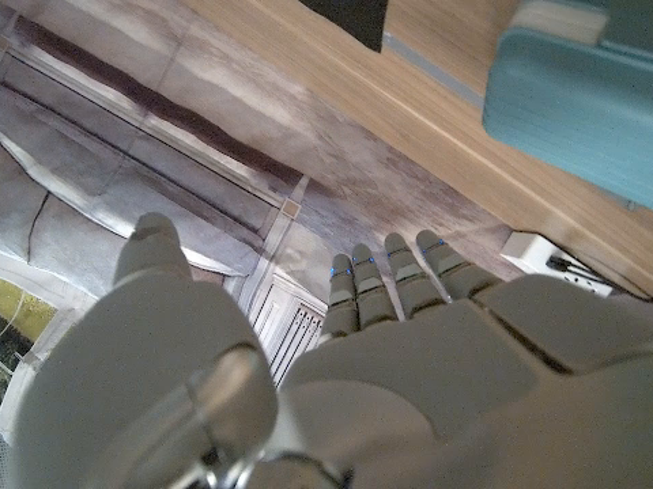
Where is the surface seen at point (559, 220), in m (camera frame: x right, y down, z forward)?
(0.291, -0.027, 0.378)

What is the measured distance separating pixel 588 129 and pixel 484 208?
40.9cm

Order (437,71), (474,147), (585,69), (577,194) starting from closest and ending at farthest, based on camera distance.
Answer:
(585,69) → (437,71) → (577,194) → (474,147)

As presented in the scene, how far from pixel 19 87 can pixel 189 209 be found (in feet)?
1.30

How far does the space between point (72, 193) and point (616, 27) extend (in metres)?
0.71

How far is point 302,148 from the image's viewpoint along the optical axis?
53.0 centimetres

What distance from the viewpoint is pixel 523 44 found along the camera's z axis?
0.14 meters

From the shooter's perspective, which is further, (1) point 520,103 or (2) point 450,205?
(2) point 450,205

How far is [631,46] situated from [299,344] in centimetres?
50.1

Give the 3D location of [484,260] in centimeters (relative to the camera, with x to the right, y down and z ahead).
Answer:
(27.6, 2.6, 52.7)

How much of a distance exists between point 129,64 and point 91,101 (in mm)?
94

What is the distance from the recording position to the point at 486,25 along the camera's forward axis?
19.1 cm

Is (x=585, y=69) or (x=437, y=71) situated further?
(x=437, y=71)

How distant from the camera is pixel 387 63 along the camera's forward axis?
0.30 meters

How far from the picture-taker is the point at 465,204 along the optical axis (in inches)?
20.82

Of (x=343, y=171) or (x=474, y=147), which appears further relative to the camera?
(x=343, y=171)

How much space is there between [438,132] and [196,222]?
39.9 cm

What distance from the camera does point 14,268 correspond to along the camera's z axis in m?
0.59

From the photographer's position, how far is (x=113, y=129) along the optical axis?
55.0 centimetres

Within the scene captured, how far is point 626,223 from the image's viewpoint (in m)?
0.29

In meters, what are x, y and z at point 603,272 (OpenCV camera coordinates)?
(0.403, 0.038, 0.440)

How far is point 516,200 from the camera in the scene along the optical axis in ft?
1.33

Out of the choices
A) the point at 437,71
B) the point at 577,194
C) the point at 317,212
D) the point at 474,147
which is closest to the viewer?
the point at 437,71
